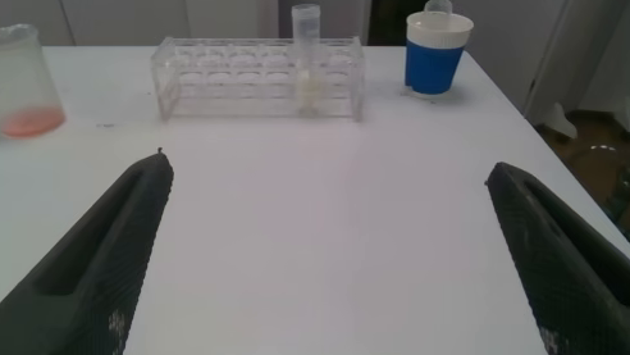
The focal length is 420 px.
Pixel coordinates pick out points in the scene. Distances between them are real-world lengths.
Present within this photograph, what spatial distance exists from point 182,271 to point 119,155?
184 millimetres

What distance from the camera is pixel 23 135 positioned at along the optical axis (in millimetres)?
453

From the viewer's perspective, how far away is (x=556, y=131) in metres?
1.771

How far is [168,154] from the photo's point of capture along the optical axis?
432 millimetres

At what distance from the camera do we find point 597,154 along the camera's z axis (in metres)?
1.677

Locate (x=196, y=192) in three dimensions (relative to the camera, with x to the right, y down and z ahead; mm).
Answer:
(-111, 15, 385)

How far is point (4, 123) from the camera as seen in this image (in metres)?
0.443

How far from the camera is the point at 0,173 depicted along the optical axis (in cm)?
40.1

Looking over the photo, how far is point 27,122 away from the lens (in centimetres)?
44.4

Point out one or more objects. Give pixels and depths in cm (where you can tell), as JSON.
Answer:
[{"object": "white tube", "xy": [307, 64], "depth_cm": 47.8}, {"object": "beaker", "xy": [9, 80]}]

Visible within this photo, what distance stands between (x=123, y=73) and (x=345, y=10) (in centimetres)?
80.6

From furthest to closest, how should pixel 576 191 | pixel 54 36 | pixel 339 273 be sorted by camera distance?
pixel 54 36
pixel 576 191
pixel 339 273

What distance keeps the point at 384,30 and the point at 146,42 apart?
5.515ft

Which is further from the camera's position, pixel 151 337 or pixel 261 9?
pixel 261 9

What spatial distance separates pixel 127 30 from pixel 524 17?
1366mm

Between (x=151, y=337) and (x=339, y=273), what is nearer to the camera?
(x=151, y=337)

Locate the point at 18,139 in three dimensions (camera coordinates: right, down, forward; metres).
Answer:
(-0.333, -0.043, 0.450)

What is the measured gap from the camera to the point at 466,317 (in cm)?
28.9
